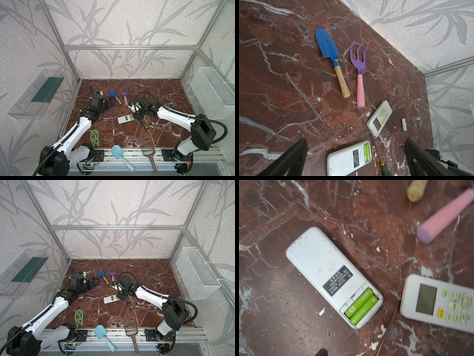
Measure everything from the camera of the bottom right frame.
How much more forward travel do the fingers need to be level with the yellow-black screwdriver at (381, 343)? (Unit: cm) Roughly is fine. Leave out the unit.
6
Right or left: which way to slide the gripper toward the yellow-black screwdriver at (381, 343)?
right
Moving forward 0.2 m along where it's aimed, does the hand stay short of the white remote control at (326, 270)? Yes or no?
no
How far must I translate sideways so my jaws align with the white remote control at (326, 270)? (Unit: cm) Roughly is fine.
left 6
